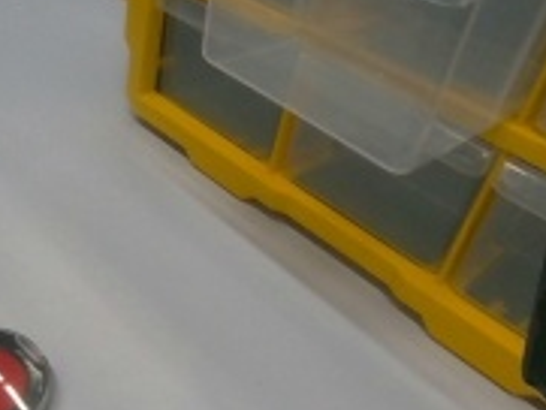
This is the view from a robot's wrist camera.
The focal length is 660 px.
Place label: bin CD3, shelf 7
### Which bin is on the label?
Bin CD3

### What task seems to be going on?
The robot seems to be working with a small-parts drawer cabinet, perhaps to put something in or take something out.

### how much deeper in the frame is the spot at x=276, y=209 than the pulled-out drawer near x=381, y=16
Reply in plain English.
Estimated 0.173 metres.

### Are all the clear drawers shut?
No, one of the clear drawers is pulled out.

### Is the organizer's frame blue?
No, it's yellow.

